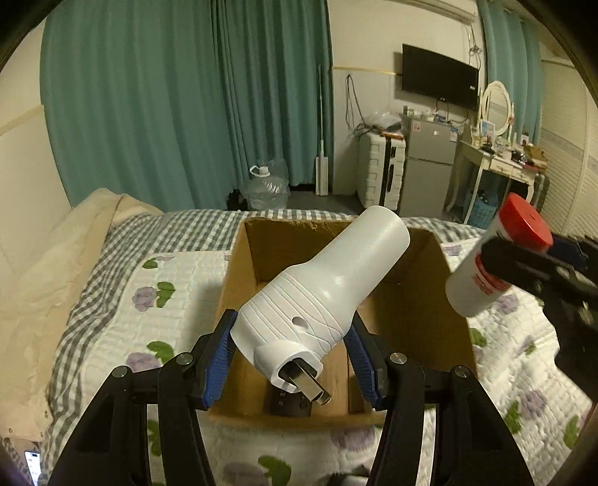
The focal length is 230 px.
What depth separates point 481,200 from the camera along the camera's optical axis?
1344 millimetres

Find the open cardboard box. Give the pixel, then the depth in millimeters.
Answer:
(422, 314), 240 millimeters

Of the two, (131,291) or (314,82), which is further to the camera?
(314,82)

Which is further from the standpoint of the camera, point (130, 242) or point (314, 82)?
point (314, 82)

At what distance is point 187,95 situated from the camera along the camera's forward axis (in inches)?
45.46

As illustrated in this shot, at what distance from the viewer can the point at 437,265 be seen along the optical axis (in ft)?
0.722

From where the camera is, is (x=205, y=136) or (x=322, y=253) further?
(x=205, y=136)

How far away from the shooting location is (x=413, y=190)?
4.953 feet

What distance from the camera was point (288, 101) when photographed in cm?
162.9

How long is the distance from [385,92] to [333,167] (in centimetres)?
84.9

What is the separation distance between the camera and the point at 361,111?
1556mm

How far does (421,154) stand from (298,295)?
171.6 centimetres

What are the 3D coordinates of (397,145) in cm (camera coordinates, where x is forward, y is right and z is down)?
(131.2, 73.4, -75.1)

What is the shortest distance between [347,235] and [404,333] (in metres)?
0.221

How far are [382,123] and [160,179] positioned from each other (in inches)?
57.96

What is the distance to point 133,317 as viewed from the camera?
0.264 metres

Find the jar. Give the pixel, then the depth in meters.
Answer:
(474, 289), 0.098 meters

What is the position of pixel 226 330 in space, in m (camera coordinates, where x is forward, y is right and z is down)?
(0.094, -0.028, 0.032)

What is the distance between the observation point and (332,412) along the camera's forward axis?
20.3cm
